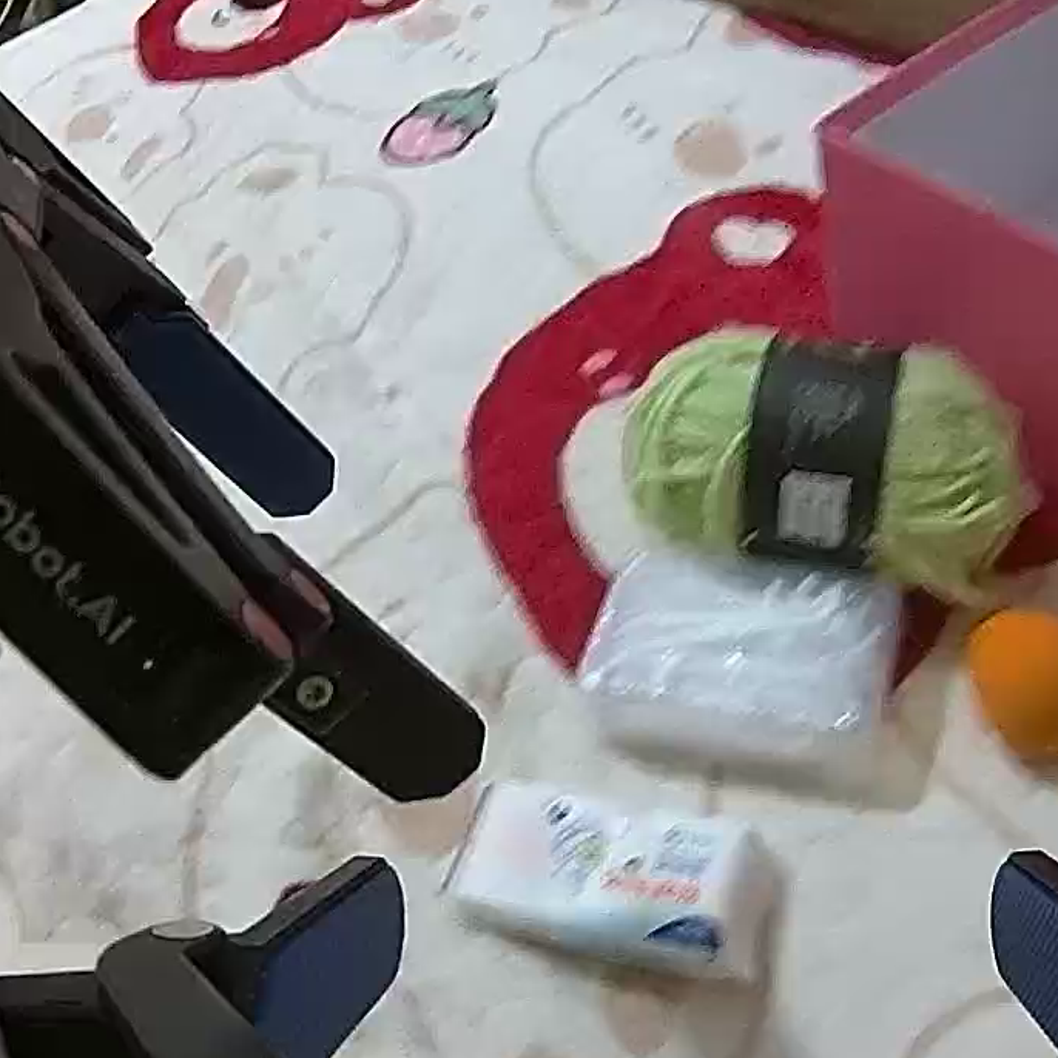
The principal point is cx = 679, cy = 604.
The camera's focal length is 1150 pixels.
> Could you estimate the x, y, z coordinates of the small white soap pack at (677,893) relative to the camera? I'd like them in cm, and the axes are x forward, y left, z up.
(30.4, 0.4, -7.4)
